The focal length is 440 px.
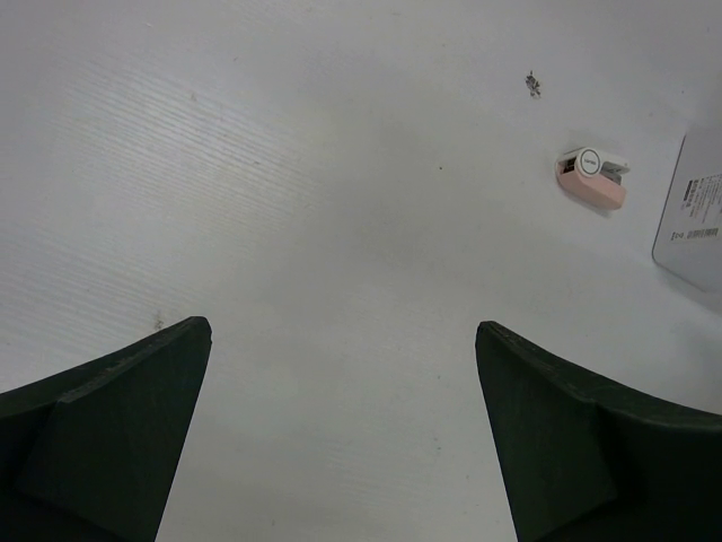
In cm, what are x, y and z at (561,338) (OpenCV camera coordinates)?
(17.6, 5.2, 37.8)

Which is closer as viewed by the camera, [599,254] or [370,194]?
[370,194]

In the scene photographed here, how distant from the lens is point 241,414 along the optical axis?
0.293 m

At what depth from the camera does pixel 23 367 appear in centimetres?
25.5

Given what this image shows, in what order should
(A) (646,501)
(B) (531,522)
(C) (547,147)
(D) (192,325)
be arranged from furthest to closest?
(C) (547,147) > (D) (192,325) > (B) (531,522) > (A) (646,501)

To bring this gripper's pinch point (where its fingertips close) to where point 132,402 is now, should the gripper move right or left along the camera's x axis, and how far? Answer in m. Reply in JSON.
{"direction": "left", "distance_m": 0.046}

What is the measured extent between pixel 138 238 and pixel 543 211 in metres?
0.317

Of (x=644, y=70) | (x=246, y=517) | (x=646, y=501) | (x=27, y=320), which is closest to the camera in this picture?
(x=646, y=501)

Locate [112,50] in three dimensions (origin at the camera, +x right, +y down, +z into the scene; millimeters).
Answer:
(-156, -145, 278)

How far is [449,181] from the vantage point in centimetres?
35.1

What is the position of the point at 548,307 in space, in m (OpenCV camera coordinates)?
(0.164, 0.026, 0.376)

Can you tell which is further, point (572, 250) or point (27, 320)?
point (572, 250)

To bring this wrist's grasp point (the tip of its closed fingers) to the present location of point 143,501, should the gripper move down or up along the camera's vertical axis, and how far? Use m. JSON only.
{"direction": "down", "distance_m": 0.037}

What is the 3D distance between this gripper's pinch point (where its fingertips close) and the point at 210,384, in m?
0.173

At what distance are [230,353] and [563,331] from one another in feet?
0.907

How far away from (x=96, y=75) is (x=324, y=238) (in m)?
0.177

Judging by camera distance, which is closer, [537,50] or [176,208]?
[176,208]

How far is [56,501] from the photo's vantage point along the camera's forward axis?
0.246 feet

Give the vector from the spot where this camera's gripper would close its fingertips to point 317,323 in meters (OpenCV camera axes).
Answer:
(-0.022, 0.015, 0.162)

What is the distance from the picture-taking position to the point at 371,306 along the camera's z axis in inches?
12.80

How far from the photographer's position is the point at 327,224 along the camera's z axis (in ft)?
1.041

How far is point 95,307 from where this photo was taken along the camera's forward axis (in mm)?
268

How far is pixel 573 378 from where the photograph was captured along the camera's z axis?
3.67 inches

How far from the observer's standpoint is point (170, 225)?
0.931ft

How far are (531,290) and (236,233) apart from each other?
24.4 centimetres

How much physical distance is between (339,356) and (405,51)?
0.789ft

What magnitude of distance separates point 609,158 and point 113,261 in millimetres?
390
